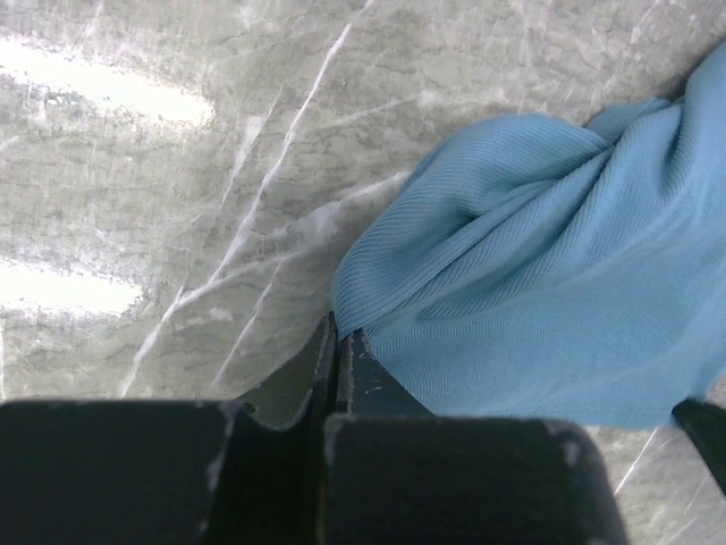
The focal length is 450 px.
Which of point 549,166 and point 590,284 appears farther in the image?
point 590,284

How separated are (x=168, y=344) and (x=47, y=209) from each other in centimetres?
6.3

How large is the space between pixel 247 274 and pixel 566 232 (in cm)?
13.4

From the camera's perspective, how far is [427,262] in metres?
0.175

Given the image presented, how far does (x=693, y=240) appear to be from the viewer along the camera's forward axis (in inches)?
8.83

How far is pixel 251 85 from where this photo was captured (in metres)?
0.162

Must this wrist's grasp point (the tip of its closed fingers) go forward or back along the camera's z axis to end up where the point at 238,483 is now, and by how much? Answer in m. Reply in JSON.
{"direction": "back", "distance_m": 0.110}

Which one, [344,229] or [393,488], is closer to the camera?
[393,488]

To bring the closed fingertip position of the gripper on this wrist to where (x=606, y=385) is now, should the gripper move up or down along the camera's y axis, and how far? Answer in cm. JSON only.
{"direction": "down", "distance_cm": 4.2}

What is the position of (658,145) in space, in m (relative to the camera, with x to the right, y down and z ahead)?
(0.132, -0.058, 0.195)

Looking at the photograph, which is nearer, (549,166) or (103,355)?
(103,355)

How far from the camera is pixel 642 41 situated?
0.696 feet

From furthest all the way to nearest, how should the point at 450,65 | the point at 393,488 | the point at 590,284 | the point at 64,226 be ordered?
the point at 590,284 > the point at 450,65 > the point at 64,226 > the point at 393,488

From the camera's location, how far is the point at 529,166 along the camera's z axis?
0.186 metres

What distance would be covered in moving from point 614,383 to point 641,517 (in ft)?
0.415

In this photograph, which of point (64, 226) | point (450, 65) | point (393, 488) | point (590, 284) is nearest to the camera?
point (393, 488)

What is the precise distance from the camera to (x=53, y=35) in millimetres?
140

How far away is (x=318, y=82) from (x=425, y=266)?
0.082 m

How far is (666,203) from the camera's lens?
0.644 feet

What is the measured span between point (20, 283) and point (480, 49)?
0.650 feet

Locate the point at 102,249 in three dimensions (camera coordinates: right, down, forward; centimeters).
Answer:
(-9.3, -0.9, 15.8)

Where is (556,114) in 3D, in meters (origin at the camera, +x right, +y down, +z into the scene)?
(0.091, -0.075, 0.206)

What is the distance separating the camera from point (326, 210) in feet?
0.593

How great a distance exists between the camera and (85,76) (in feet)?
0.475

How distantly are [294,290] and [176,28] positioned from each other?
0.103 metres

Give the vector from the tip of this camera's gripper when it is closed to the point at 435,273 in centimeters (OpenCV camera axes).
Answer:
(3.5, -1.9, 2.6)

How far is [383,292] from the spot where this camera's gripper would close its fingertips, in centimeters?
2.1
